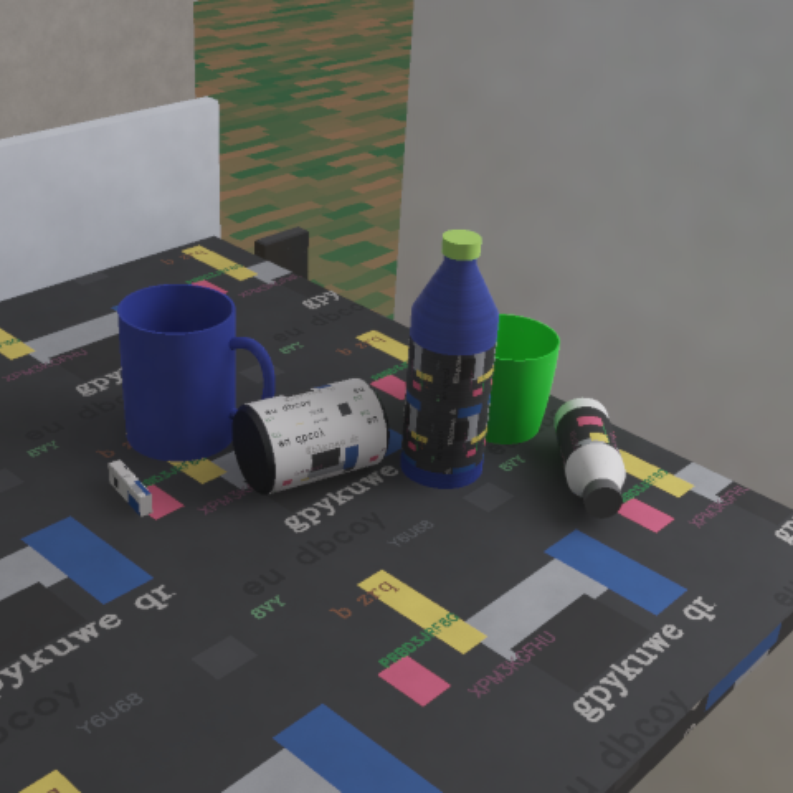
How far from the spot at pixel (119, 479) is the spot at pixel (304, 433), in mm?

151 millimeters

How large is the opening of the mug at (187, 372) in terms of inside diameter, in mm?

89 millimeters

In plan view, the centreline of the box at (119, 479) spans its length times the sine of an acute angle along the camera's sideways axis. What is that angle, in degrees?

38 deg

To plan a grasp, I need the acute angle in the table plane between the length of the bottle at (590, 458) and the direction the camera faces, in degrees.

3 deg

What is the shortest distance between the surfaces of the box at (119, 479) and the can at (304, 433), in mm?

81 millimeters

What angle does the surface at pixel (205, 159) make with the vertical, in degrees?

0 deg

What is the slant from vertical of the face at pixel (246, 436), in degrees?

0 deg

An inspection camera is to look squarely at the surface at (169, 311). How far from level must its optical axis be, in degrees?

0 deg

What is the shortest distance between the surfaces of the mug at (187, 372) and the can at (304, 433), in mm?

8 millimeters

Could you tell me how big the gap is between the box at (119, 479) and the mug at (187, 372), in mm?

38 millimeters

